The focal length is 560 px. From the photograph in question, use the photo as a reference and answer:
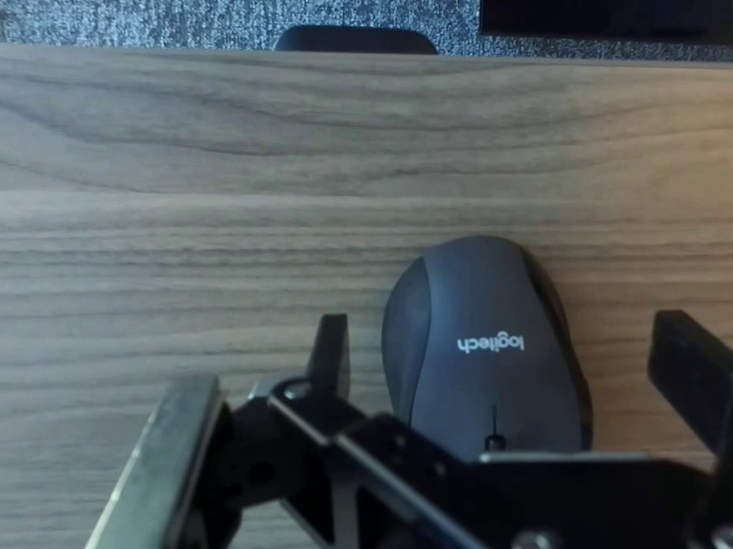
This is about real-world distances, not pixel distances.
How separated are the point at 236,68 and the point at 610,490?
0.180 metres

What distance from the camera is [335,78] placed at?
0.202 metres

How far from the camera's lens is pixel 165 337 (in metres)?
0.211

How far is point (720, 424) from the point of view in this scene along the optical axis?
0.405 feet

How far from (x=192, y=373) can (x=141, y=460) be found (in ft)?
0.393

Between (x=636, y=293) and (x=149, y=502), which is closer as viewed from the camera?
(x=149, y=502)

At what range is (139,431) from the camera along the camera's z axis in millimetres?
215

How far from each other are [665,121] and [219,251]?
17.1cm

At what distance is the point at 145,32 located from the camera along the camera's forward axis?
908 millimetres

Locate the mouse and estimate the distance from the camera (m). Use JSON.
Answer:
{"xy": [486, 313], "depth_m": 0.176}

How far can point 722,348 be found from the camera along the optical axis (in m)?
0.126

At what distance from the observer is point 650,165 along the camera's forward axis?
0.663ft

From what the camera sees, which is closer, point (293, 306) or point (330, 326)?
point (330, 326)

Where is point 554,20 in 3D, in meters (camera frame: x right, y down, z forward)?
(0.286, -0.386, 0.834)

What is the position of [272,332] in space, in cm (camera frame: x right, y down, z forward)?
(-3.4, 2.2, 21.0)

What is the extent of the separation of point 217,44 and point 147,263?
31.62 inches

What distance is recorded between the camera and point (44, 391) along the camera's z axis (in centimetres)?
21.4

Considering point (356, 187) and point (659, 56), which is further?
point (659, 56)

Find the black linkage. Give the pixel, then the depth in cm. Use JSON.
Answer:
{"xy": [569, 496], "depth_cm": 8.5}

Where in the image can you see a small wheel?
(495, 441)
